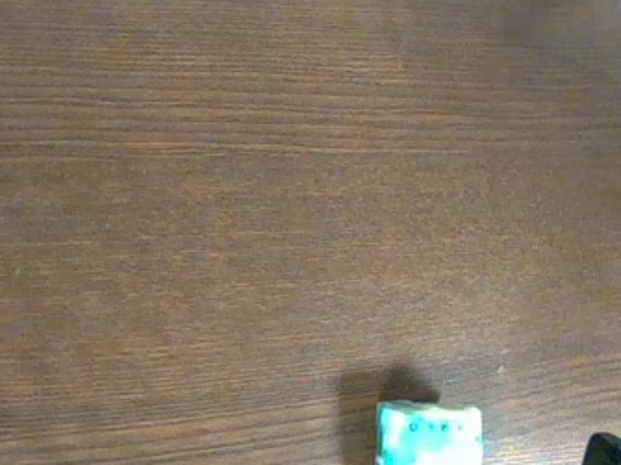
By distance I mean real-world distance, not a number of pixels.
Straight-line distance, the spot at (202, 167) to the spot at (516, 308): 20.5cm.
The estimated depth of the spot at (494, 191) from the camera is 37.6cm.
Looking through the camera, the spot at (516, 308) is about 36.8cm away.
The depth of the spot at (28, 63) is 32.7cm.
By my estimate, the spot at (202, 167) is 33.9cm from the camera.
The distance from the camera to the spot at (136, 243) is 32.5cm.
